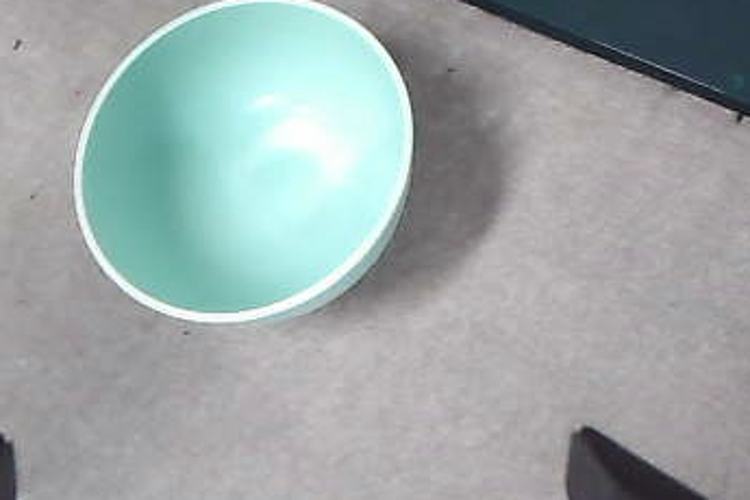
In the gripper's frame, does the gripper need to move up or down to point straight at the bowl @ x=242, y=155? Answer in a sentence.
In the end effector's frame, pointing straight at the bowl @ x=242, y=155 requires the gripper to move down.

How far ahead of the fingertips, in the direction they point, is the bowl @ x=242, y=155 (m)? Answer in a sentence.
The along-axis distance from the fingertips to the bowl @ x=242, y=155 works out to 0.267 metres.

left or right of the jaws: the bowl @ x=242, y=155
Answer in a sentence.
In this image, the bowl @ x=242, y=155 sits on the gripper's left.

